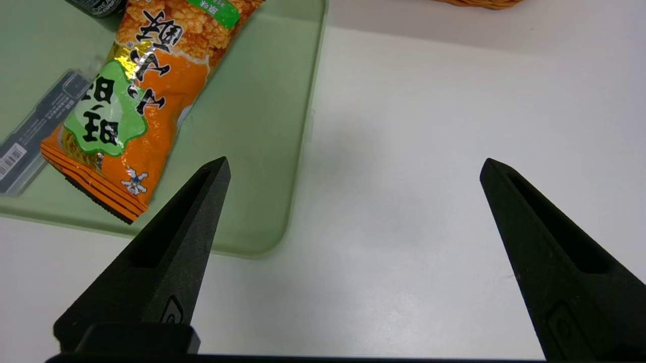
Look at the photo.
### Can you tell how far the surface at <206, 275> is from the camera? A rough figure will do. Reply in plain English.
Depth: 286 millimetres.

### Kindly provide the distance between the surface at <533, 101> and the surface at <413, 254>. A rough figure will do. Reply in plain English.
About 181 millimetres apart.

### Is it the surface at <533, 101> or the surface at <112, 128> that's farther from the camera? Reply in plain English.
The surface at <533, 101> is the farther one.

